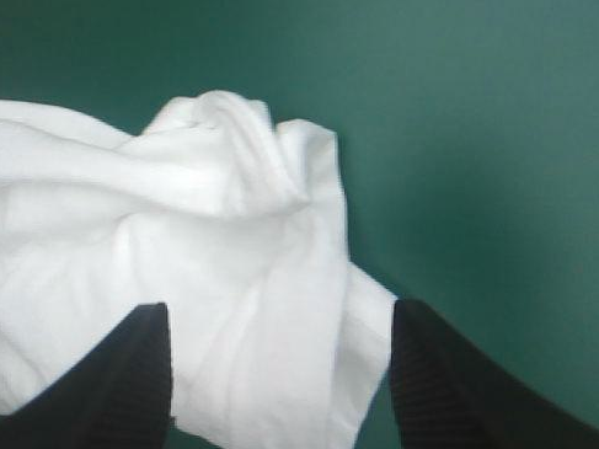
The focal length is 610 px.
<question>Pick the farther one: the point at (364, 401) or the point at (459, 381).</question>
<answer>The point at (364, 401) is the more distant one.</answer>
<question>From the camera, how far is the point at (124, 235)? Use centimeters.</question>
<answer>The depth is 26.0 cm.</answer>
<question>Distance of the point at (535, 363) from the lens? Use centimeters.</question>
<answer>The depth is 24.8 cm.</answer>
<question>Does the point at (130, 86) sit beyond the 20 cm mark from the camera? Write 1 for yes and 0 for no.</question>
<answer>1</answer>
